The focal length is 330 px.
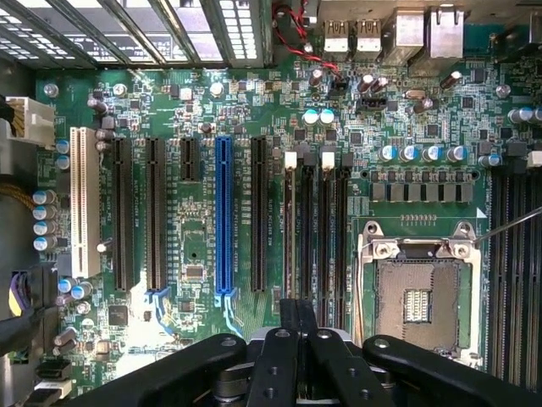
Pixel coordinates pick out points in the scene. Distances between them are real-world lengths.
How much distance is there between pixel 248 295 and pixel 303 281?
3.5 cm

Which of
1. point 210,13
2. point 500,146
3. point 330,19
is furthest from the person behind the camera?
point 500,146

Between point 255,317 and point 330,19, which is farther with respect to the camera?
point 255,317

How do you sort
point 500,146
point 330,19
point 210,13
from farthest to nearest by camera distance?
point 500,146 > point 330,19 > point 210,13

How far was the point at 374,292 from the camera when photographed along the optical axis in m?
0.201

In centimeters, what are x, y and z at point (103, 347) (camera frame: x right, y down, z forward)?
(-10.3, 8.7, 20.5)

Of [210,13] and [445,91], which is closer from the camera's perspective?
[210,13]

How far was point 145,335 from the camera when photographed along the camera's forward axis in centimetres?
20.5

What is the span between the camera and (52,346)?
0.198 metres

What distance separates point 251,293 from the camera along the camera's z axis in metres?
0.203

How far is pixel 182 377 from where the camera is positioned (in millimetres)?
85

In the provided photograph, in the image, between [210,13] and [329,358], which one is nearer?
[329,358]

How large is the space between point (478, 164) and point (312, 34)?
0.124 meters

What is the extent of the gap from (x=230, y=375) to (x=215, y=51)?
0.162 meters

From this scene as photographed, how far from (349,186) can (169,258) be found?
0.385 ft

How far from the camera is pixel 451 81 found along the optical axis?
188 mm

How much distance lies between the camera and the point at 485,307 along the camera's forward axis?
0.660 ft

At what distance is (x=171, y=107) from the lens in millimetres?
200

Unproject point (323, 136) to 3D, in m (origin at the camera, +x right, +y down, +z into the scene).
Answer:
(0.031, -0.043, 0.199)

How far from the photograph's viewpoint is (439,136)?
19.8 centimetres

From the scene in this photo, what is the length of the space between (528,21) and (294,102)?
0.130 m

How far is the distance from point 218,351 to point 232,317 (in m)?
0.107

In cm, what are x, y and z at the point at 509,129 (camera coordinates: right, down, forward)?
(14.3, -4.7, 19.7)
